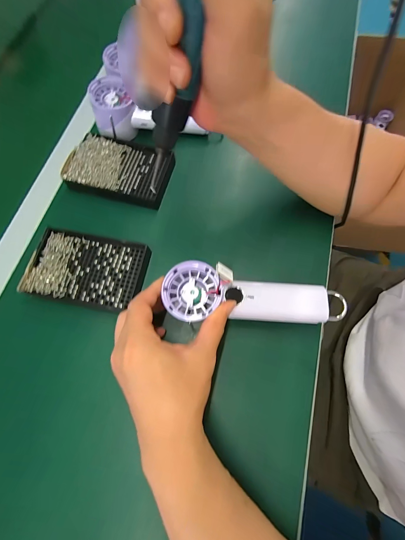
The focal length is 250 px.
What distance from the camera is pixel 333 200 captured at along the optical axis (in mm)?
304

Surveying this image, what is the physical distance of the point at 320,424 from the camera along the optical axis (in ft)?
1.250

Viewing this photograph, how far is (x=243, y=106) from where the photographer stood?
191mm

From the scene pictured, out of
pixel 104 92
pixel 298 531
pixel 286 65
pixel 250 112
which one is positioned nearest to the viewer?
pixel 250 112

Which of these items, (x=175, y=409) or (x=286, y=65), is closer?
(x=175, y=409)

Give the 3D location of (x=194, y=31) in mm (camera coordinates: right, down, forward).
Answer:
(-5, -147, 158)

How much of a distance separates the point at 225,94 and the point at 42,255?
28.2cm

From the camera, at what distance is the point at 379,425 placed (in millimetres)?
282

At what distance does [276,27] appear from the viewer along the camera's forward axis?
0.611 m

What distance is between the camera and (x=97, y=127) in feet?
1.280

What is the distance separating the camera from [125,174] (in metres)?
0.364

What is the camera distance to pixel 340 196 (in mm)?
299

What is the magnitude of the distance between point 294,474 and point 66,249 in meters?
0.365

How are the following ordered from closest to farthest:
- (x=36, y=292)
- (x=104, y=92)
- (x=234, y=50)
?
(x=234, y=50) → (x=36, y=292) → (x=104, y=92)

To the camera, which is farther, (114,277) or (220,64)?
(114,277)

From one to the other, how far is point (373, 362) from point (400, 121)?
4.653ft

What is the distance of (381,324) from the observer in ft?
1.084

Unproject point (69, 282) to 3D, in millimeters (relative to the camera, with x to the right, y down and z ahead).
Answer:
(-162, 15, 311)

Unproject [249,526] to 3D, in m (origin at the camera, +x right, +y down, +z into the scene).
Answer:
(0.037, 0.200, 0.198)

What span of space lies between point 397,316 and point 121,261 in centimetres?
35.0

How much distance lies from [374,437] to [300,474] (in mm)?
92

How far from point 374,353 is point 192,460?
0.264 m

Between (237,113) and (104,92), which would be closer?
(237,113)
